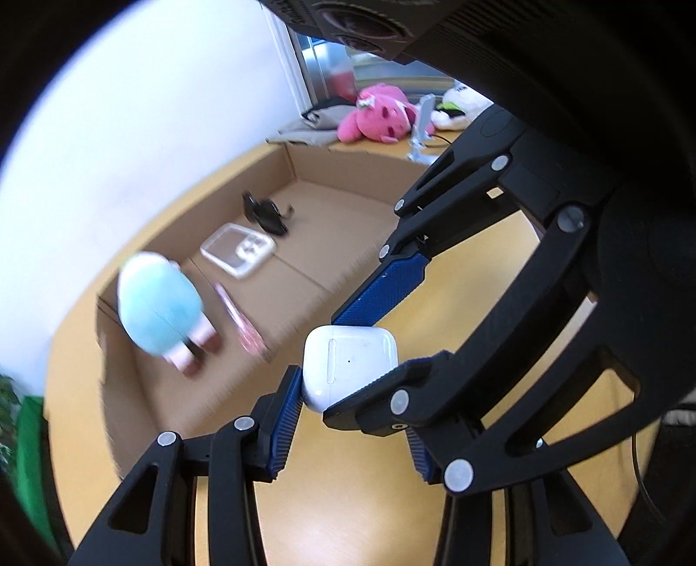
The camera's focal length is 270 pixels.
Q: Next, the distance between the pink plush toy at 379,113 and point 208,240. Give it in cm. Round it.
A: 43
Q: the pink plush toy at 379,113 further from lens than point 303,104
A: no
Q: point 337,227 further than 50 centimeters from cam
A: no
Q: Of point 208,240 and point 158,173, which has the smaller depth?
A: point 208,240
